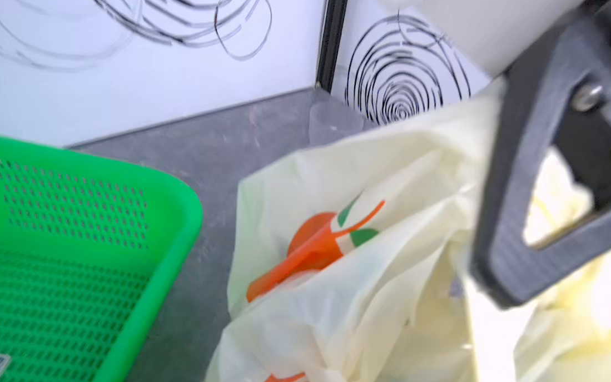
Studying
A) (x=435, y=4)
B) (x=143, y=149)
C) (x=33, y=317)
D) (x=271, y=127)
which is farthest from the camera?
(x=271, y=127)

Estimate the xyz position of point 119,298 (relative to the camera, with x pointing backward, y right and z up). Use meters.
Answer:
(-0.398, -0.176, -0.101)

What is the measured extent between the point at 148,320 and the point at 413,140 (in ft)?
0.816

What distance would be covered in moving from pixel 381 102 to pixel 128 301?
2.092 ft

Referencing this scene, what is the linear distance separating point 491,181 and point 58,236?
1.491ft

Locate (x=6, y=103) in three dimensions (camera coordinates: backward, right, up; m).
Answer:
(-0.552, -0.360, 0.098)

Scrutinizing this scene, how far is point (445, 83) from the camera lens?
0.721m

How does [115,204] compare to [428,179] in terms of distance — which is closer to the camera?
[428,179]

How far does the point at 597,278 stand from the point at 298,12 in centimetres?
79.8

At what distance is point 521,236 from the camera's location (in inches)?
3.38

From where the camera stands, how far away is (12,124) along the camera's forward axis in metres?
0.565

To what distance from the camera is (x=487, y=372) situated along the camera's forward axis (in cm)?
8.2

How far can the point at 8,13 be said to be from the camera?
517 mm

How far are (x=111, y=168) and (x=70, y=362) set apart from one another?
0.165 m

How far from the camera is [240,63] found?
2.498ft

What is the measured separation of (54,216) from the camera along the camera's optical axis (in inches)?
16.90

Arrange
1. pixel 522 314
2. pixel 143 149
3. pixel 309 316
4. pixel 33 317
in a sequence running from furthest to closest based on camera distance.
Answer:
pixel 143 149 > pixel 33 317 > pixel 309 316 > pixel 522 314

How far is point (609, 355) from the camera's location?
0.092m

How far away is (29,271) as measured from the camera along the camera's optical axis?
413 millimetres

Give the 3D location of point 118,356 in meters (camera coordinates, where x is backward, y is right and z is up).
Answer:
(-0.266, -0.121, -0.104)

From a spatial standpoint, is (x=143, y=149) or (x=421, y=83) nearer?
(x=143, y=149)

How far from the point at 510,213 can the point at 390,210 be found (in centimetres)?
4.1

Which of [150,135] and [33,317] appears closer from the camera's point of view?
[33,317]
